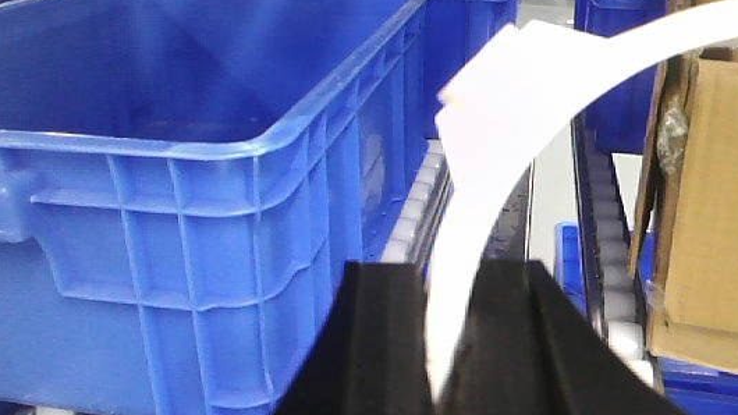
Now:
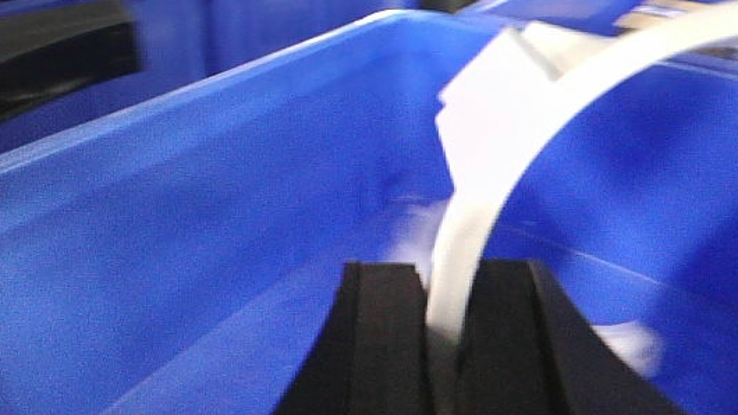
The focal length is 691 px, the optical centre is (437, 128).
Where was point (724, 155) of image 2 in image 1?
[366, 35]
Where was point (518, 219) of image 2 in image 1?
[245, 118]
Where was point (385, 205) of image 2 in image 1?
[136, 130]
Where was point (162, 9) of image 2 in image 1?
out of view
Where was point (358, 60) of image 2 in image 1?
[96, 7]
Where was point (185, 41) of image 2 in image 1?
out of view
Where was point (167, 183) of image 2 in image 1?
out of view
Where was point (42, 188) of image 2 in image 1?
out of view
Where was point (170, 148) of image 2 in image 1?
out of view
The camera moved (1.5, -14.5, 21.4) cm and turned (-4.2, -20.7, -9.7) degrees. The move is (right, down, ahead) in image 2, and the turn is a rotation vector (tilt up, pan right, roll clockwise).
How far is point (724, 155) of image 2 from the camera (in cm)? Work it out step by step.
Same point in image 1: (366, 35)
Lens distortion: small
Corrected for the turn = (366, 35) rotated by (4.2, 20.7, 9.7) degrees = (642, -11)
Disparity in y = -11 - 155 = -166 px
Pixels from centre = -11 - 128 = -139 px
Depth = (focal length · move down - pixels from centre · move ahead) / disparity = (691 · (-14.5) - (-139) · 21.4) / (-166) = (-10019.5 - (-2974.6)) / (-166) = -7044.9 / (-166) = 42.4 cm
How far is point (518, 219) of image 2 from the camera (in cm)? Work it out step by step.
Same point in image 1: (245, 118)
Lens distortion: small
Corrected for the turn = (245, 118) rotated by (4.2, 20.7, 9.7) degrees = (507, 58)
Disparity in y = 58 - 219 = -161 px
Pixels from centre = 58 - 128 = -70 px
Depth = (focal length · move down - pixels from centre · move ahead) / disparity = (691 · (-14.5) - (-70) · 21.4) / (-161) = (-10019.5 - (-1498)) / (-161) = -8521.5 / (-161) = 52.9 cm
